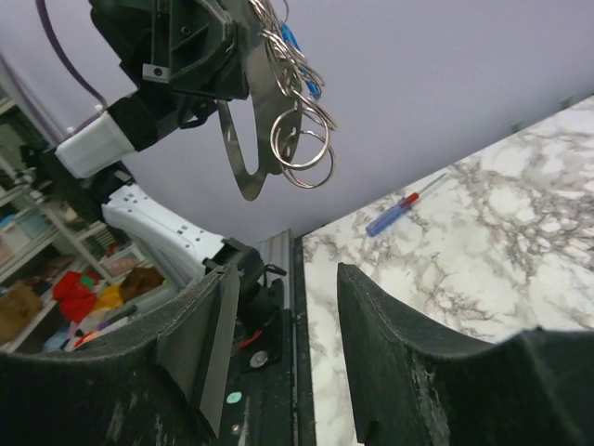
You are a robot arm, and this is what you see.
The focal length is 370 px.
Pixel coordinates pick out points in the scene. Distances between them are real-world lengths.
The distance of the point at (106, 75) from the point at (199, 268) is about 42.4 cm.
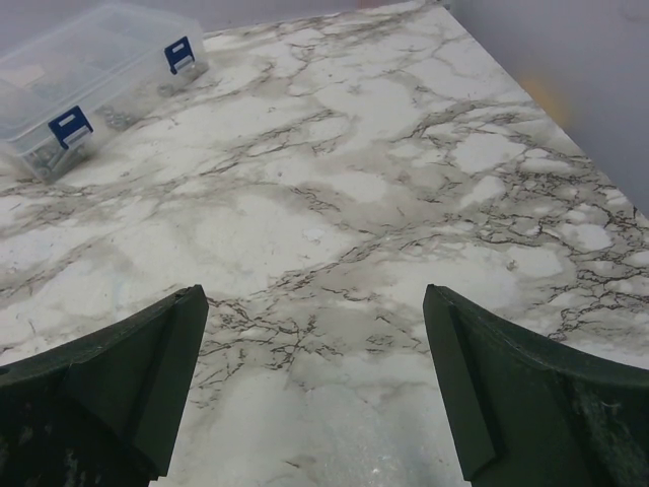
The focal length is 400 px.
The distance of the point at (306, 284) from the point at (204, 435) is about 9.7 cm.
